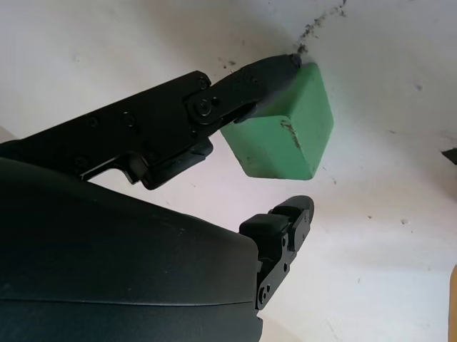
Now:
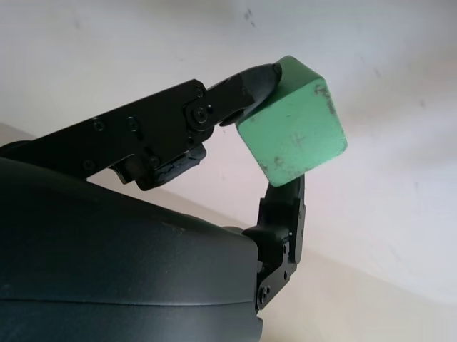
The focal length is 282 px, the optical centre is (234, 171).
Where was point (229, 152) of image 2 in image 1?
[194, 200]
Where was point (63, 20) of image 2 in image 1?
[62, 48]
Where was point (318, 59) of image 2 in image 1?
hidden
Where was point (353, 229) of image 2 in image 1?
[298, 297]
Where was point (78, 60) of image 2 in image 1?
[67, 82]
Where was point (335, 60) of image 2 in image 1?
hidden
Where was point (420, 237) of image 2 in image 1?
[357, 320]
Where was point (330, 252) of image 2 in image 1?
[274, 312]
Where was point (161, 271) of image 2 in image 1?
on the gripper
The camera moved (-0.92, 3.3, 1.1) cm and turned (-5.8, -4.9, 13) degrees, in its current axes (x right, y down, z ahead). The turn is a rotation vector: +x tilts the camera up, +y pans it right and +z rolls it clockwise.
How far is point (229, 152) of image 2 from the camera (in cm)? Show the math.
Same point in image 1: (194, 200)
Lens distortion: small
With the camera's turn undone = (194, 200) rotated by (5.8, 4.9, -13) degrees = (223, 177)
Parallax in y = 177 − 152 = 25 px
Pixels from centre = 177 − 171 = 6 px
Depth = (focal length × move down − pixels from centre × move ahead) ÷ parallax = (282 × 3.3 − 6 × 1.1) ÷ 25 = (930.6 − 6.6) ÷ 25 = 924 ÷ 25 = 37.0 cm
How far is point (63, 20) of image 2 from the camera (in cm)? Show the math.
Same point in image 1: (62, 48)
Lens distortion: small
With the camera's turn undone = (62, 48) rotated by (5.8, 4.9, -13) degrees = (61, 60)
Parallax in y = 60 − 20 = 40 px
Pixels from centre = 60 − 171 = -111 px
Depth = (focal length × move down − pixels from centre × move ahead) ÷ parallax = (282 × 3.3 − (-111) × 1.1) ÷ 40 = (930.6 − (-122.1)) ÷ 40 = 1052.7 ÷ 40 = 26.3 cm
